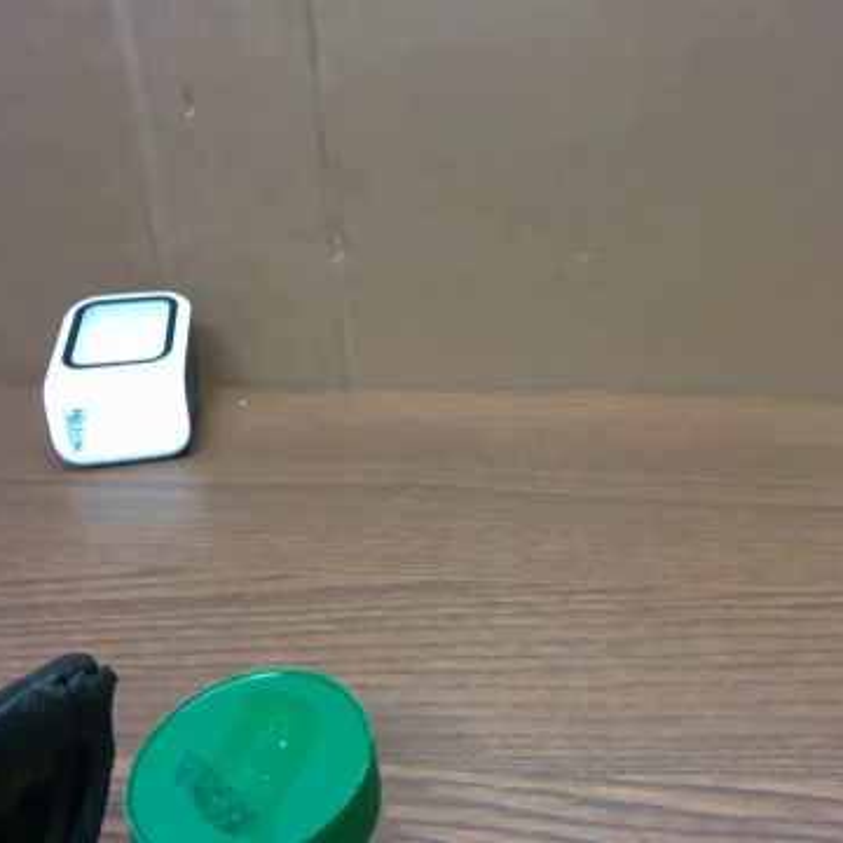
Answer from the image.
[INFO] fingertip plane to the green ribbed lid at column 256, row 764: 3.0 inches
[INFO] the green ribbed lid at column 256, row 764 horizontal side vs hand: left
